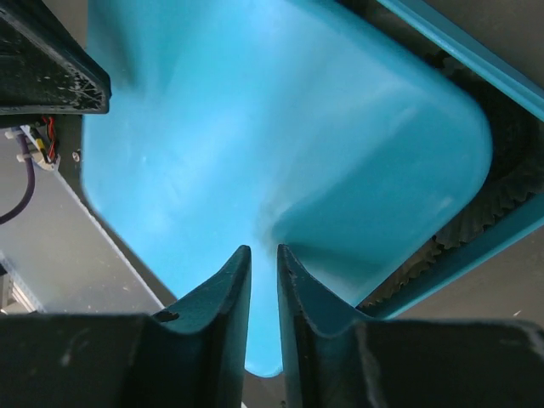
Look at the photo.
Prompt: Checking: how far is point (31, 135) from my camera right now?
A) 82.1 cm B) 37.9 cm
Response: B) 37.9 cm

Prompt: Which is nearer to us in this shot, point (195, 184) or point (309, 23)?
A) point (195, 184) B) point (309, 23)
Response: B) point (309, 23)

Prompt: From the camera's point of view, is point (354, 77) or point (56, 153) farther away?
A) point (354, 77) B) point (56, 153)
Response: B) point (56, 153)

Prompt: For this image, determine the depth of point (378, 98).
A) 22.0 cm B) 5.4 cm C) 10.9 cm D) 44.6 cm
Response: C) 10.9 cm

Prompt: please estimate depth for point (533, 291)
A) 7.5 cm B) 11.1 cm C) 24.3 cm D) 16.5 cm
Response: D) 16.5 cm

